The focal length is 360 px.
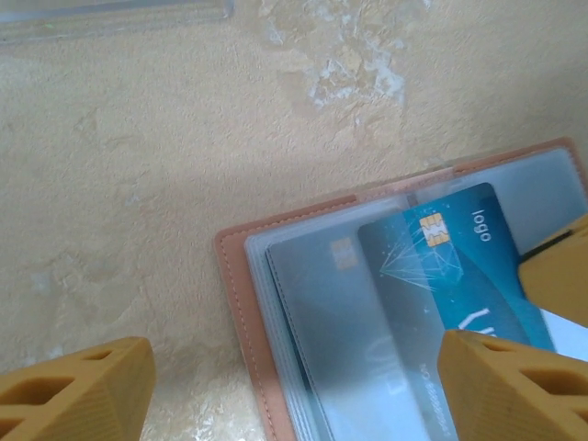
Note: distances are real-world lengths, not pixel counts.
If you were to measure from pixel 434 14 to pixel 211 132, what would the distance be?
4.40 inches

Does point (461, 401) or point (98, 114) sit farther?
point (98, 114)

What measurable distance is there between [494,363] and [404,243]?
63mm

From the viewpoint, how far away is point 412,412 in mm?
129

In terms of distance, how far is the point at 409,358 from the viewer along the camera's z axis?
0.129 meters

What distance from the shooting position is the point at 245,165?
144 mm

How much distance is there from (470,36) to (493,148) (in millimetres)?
52

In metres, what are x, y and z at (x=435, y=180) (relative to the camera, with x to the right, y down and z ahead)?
(0.061, -0.016, 0.150)

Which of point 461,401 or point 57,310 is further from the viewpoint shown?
point 57,310

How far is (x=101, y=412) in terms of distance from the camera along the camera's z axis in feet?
0.234

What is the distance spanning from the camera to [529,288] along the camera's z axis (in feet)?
0.420

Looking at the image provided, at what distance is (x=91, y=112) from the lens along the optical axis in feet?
0.461

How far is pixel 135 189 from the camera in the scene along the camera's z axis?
139 mm

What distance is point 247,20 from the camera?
150 millimetres

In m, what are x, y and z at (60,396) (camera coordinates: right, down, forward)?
(-0.041, 0.032, 0.064)

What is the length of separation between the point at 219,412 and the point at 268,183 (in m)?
0.090

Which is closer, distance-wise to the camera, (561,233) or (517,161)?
(561,233)
